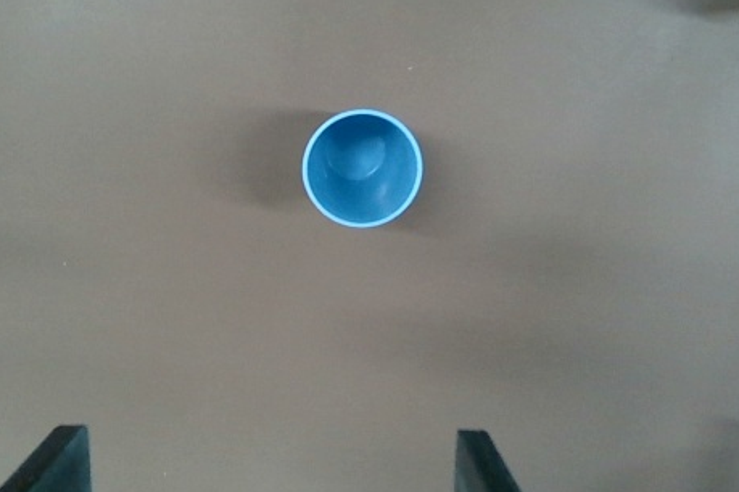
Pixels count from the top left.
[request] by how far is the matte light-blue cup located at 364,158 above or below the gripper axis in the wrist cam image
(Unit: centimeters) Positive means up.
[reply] 6.8
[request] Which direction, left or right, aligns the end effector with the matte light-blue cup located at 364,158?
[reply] right
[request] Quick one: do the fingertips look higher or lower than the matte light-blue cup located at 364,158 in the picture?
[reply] Lower
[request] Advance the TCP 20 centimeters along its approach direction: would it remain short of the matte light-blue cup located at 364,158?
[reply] Yep
